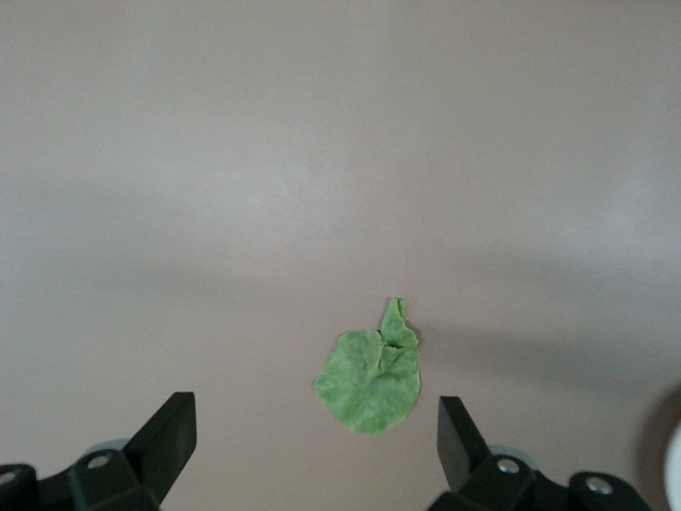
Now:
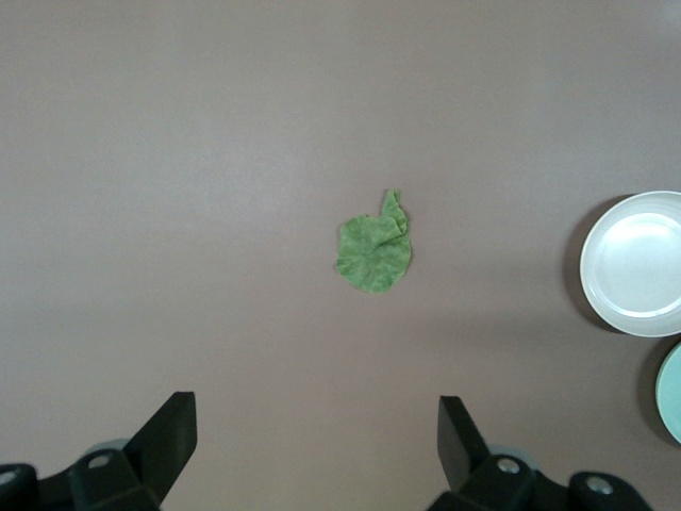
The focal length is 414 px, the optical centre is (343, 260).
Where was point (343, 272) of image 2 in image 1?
[322, 393]
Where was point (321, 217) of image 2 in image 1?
[303, 321]
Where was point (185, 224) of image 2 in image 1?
[129, 296]
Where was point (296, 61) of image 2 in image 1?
[299, 107]
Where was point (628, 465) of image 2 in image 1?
out of view
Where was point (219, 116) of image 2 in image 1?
[190, 165]
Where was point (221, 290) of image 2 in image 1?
[162, 389]
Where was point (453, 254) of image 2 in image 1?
[476, 404]
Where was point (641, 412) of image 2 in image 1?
out of view
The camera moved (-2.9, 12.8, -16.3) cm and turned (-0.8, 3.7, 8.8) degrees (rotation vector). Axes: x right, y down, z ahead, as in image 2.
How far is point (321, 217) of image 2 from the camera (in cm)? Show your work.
Match in image 1: (303, 321)
Lens distortion: small
With the camera's turn undone = (303, 321) rotated by (0.8, -3.7, -8.8) degrees = (285, 323)
Parallax in y = 323 - 217 = 106 px
Pixels from centre = 323 - 260 = 63 px
Depth = (focal length * move down - pixels from centre * move ahead) / parallax = (414 * 12.8 - 63 * (-16.3)) / 106 = (5299.2 - (-1026.9)) / 106 = 6326.1 / 106 = 59.7 cm
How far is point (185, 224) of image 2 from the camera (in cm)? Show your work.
Match in image 1: (129, 296)
Lens distortion: small
With the camera's turn undone = (129, 296) rotated by (0.8, -3.7, -8.8) degrees = (102, 327)
Parallax in y = 327 - 224 = 103 px
Pixels from centre = 327 - 260 = 67 px
Depth = (focal length * move down - pixels from centre * move ahead) / parallax = (414 * 12.8 - 67 * (-16.3)) / 103 = (5299.2 - (-1092.1)) / 103 = 6391.3 / 103 = 62.1 cm
